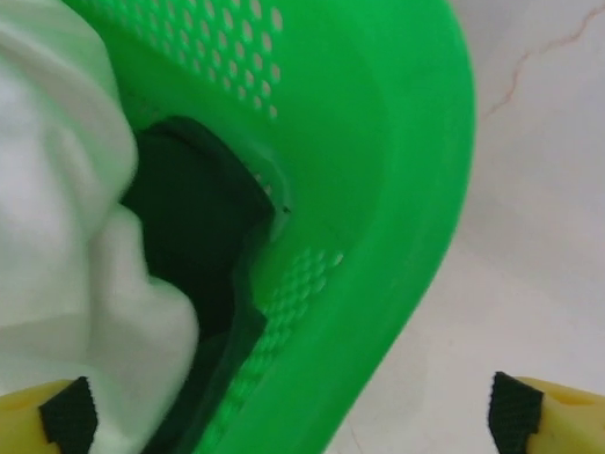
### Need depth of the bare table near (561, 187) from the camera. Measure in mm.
About 186 mm

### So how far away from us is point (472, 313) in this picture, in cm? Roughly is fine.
About 18 cm

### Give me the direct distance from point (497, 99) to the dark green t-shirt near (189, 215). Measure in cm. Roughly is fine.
About 13 cm

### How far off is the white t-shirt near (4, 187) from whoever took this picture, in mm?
About 115 mm

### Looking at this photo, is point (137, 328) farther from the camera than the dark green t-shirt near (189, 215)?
No

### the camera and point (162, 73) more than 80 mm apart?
Yes

